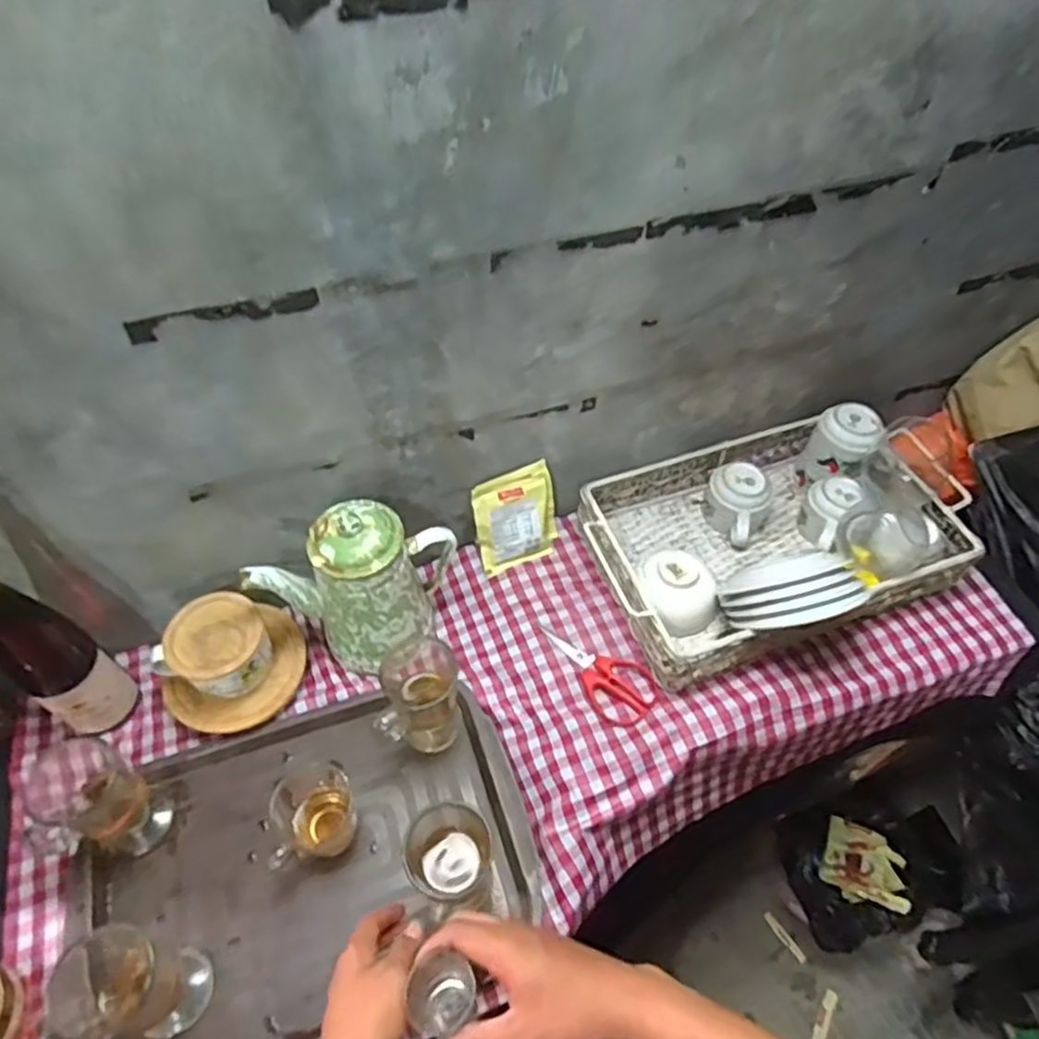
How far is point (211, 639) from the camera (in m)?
0.707
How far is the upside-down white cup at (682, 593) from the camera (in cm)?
80.8
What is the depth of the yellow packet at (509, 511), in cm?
84.6
